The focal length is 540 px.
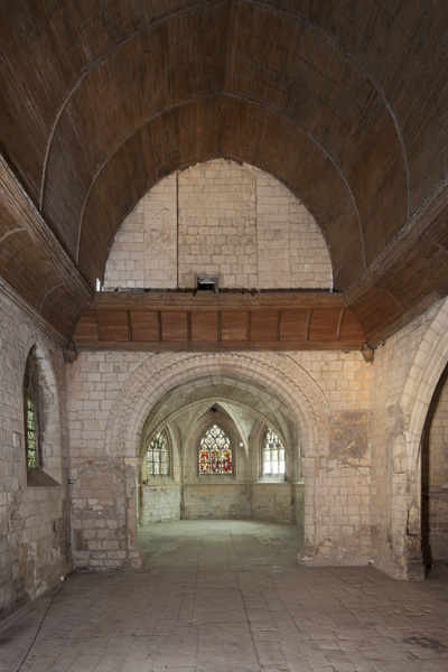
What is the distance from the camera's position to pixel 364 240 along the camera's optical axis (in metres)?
8.90

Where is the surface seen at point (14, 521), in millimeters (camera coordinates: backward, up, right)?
(-6875, -2362, -2676)

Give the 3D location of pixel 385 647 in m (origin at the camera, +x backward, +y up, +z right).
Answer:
(-5.61, -3.25, 1.68)

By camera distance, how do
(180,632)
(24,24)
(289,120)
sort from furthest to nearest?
(289,120), (180,632), (24,24)

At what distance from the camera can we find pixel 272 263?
1066 cm

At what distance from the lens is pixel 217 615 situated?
678cm

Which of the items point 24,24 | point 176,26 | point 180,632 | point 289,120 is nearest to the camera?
point 24,24

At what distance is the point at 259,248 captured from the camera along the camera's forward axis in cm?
1068

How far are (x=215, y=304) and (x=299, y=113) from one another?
344cm

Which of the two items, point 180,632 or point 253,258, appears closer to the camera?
point 180,632

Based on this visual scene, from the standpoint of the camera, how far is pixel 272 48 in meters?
7.82

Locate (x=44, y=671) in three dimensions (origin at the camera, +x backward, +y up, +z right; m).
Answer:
(-5.14, -3.20, -1.71)

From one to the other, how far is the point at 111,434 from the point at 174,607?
142 inches

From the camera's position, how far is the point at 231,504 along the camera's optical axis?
62.1 feet

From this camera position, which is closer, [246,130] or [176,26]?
[176,26]

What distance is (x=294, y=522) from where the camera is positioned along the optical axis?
16562 mm

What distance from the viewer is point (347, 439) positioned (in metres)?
10.0

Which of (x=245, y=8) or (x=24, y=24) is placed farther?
(x=245, y=8)

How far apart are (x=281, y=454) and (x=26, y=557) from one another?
12397mm

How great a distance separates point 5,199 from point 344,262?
6.36 meters

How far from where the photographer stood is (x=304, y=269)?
420 inches

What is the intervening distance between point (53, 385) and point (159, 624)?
173 inches

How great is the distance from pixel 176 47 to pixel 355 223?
3913 millimetres
